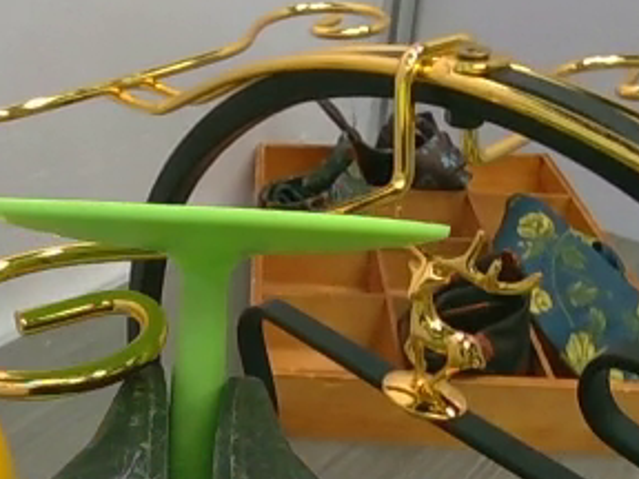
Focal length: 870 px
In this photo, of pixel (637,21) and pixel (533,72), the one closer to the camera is pixel (533,72).
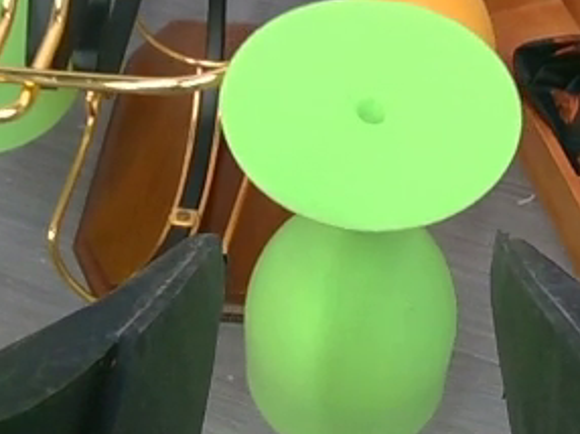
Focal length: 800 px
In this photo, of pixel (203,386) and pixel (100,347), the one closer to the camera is pixel (100,347).
